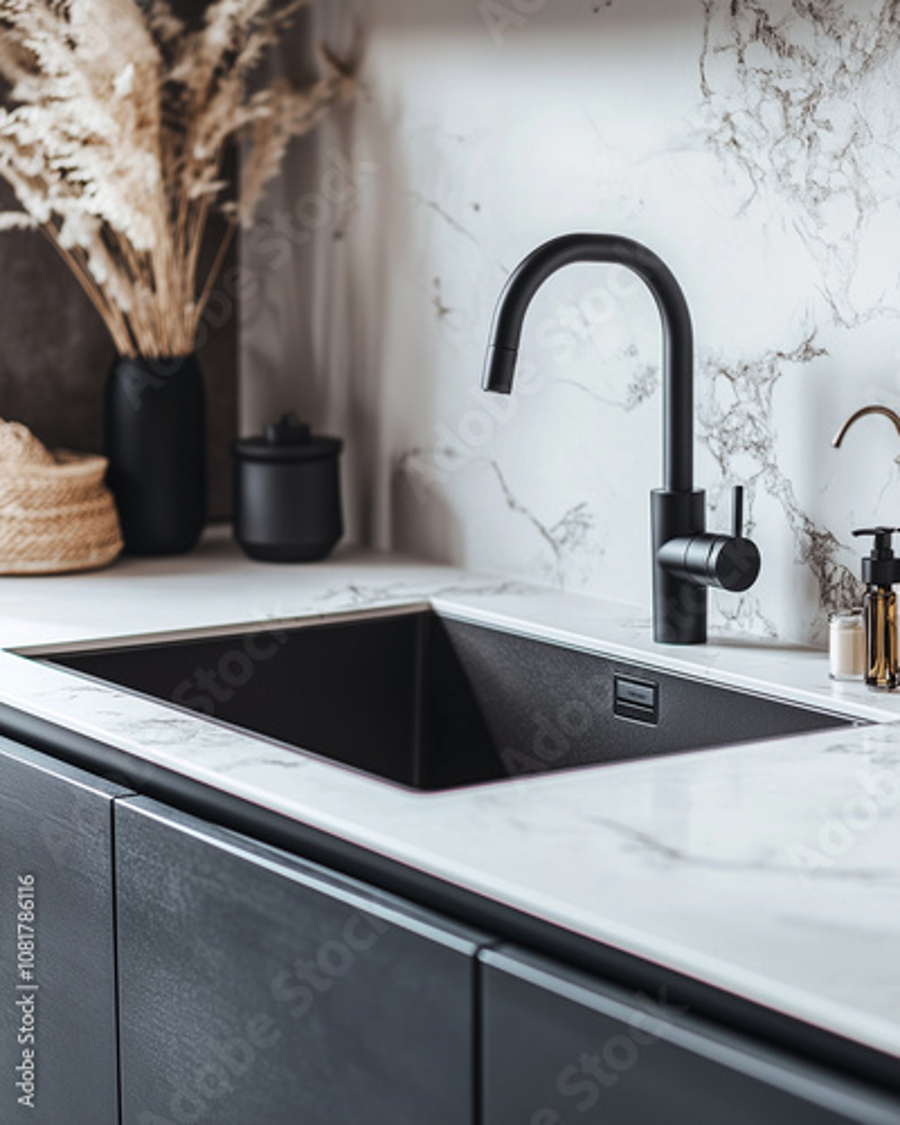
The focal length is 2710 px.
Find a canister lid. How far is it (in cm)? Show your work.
Position in the image: (286, 444)
Edge pixels: (232, 444), (340, 442)
Size in pixels = √((340 - 232)² + (444 - 442)²) = 108 px
True size ≈ 11.2 cm
Distance = focal length · true size / size in pixels = 2710 · 11.2 / 108 = 281.0 cm
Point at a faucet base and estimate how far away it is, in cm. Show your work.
Position in the image: (667, 583)
Edge pixels: (676, 491), (678, 642)
Size in pixels = √((678 - 676)² + (642 - 491)²) = 151 px
True size ≈ 13.3 cm
Distance = focal length · true size / size in pixels = 2710 · 13.3 / 151 = 238.7 cm
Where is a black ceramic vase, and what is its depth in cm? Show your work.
Position in the image: (158, 453)
Edge pixels: (154, 361), (163, 554)
Size in pixels = √((163 - 154)² + (554 - 361)²) = 193 px
True size ≈ 20.5 cm
Distance = focal length · true size / size in pixels = 2710 · 20.5 / 193 = 287.8 cm
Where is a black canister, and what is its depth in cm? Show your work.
Position in the image: (286, 493)
Edge pixels: (286, 415), (289, 561)
Size in pixels = √((289 - 286)² + (561 - 415)²) = 146 px
True size ≈ 15.2 cm
Distance = focal length · true size / size in pixels = 2710 · 15.2 / 146 = 282.1 cm
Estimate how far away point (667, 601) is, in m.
2.39
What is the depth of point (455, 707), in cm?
254.8
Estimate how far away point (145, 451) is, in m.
2.87
